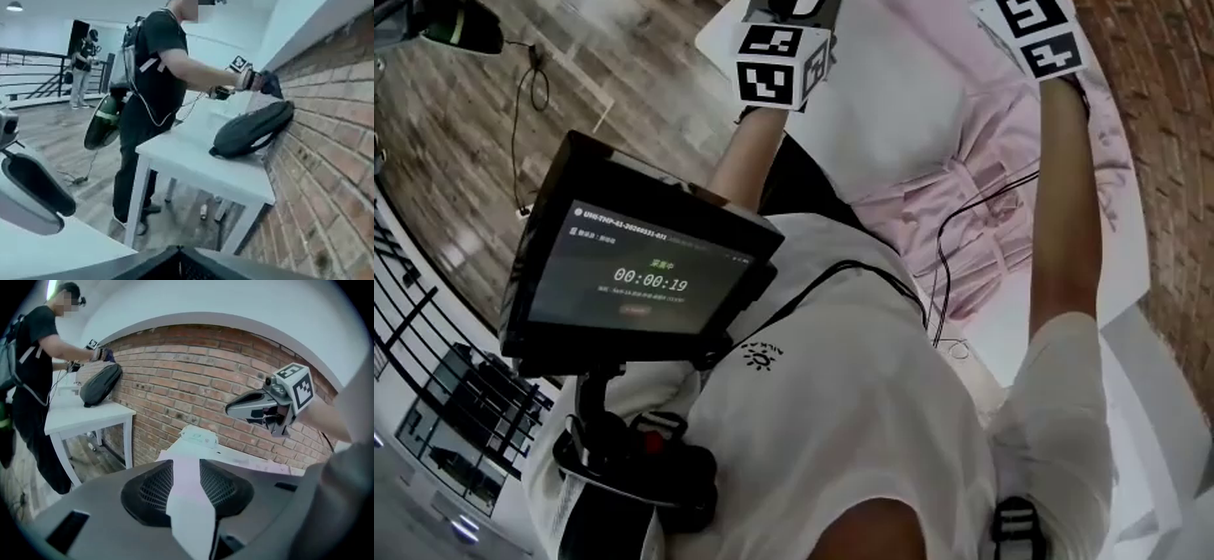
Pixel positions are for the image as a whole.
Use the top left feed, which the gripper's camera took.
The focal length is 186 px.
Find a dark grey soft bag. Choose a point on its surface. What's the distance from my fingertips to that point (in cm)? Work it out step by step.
Where the fingertips would meet: at (167, 245), depth ≈ 10.7 cm
Dark grey soft bag: at (251, 129), depth ≈ 83.2 cm
Ahead = object depth − fingertip depth = 83.2 − 10.7 = 72.5 cm
Right of the fingertips ≈ 34.7 cm
Down from the fingertips ≈ -18.3 cm
Total distance = √(ahead² + right² + down²) = √(72.5² + 34.7² + (-18.3)²) = 82.4 cm
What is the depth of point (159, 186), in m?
1.813
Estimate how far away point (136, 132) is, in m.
1.033
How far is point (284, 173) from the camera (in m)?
0.673
